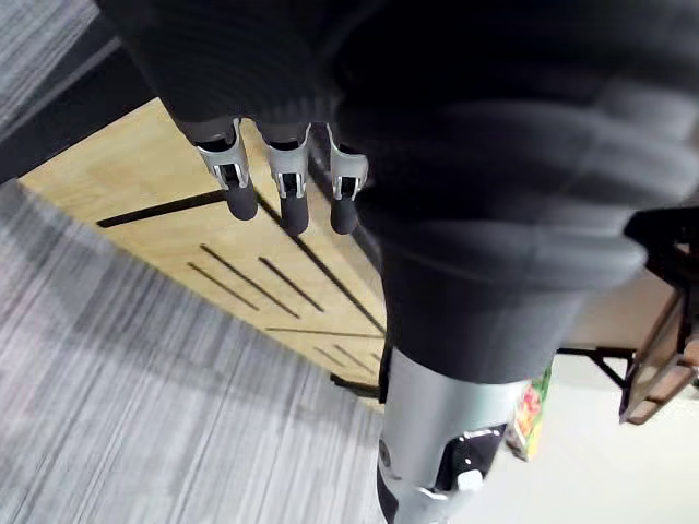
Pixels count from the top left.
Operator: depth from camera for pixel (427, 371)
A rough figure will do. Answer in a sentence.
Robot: I'd estimate 63 millimeters.
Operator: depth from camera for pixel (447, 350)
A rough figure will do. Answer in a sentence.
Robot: I'd estimate 60 millimeters.
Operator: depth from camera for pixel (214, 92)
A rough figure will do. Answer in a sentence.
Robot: I'd estimate 75 millimeters.
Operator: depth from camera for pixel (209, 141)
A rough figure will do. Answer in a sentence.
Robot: I'd estimate 120 millimeters.
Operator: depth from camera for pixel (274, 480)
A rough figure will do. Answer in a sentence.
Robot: I'd estimate 983 millimeters.
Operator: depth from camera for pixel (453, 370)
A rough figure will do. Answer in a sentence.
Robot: I'd estimate 62 millimeters.
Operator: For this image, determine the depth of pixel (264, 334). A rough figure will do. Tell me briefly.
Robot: Roughly 968 millimeters from the viewpoint.
